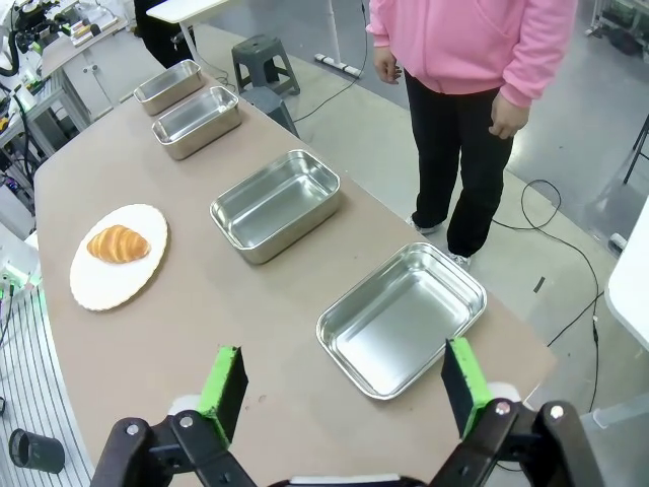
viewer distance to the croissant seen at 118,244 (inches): 22.0
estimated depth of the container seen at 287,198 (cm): 59.6
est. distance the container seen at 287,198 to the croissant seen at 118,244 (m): 0.306
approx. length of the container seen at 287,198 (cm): 19.0
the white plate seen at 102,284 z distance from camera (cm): 55.6
